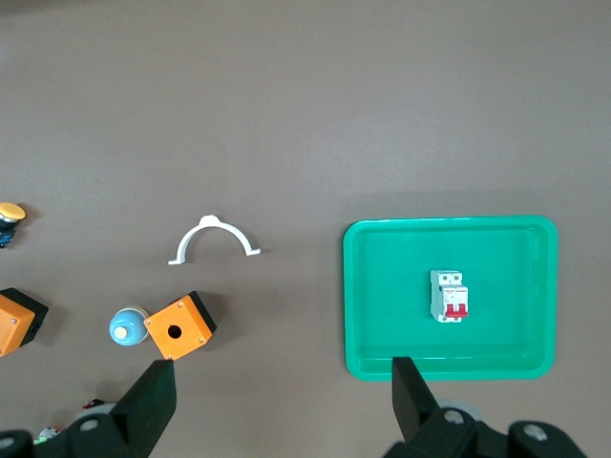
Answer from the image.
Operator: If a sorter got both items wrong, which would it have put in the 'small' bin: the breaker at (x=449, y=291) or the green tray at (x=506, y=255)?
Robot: the green tray
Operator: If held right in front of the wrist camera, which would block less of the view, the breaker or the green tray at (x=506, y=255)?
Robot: the breaker
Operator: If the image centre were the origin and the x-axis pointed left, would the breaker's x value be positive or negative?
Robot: negative
